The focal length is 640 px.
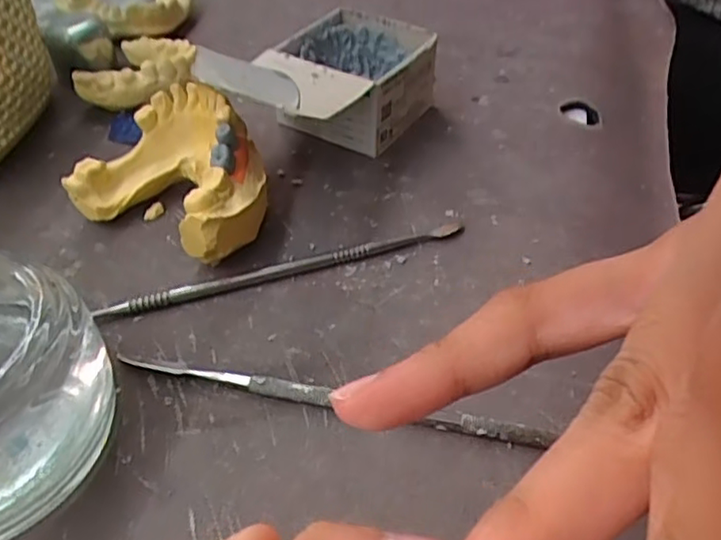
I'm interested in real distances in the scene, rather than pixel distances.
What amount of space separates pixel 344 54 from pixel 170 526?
222 millimetres

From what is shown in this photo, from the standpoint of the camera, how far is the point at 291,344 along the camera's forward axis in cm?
20.4

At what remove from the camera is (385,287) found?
223mm

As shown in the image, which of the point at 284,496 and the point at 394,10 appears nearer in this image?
the point at 284,496

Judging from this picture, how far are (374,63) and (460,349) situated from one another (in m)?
0.22

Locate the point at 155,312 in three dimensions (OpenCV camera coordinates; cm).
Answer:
(-6.9, 1.4, 21.3)

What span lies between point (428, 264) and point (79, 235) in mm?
131

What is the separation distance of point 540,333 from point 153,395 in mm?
124

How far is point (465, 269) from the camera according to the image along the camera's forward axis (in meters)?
0.23

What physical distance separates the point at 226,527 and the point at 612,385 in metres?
0.11

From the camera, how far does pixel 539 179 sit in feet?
0.87

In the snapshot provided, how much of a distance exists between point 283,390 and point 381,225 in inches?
3.38

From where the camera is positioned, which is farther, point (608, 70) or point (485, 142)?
point (608, 70)

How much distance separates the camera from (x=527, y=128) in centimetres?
29.2

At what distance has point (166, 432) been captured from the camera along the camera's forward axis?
181mm

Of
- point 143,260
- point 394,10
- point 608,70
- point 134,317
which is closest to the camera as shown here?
point 134,317

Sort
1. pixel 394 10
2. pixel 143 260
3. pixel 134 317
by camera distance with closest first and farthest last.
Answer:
1. pixel 134 317
2. pixel 143 260
3. pixel 394 10

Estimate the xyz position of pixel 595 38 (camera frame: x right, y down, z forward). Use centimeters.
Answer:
(14.1, -13.9, 38.1)

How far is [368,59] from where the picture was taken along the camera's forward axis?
0.30 m

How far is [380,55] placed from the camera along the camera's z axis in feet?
0.99

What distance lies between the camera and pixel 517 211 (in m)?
0.25

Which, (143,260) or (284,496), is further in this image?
(143,260)

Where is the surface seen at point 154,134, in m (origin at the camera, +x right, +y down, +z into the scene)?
(-0.080, -0.053, 0.247)
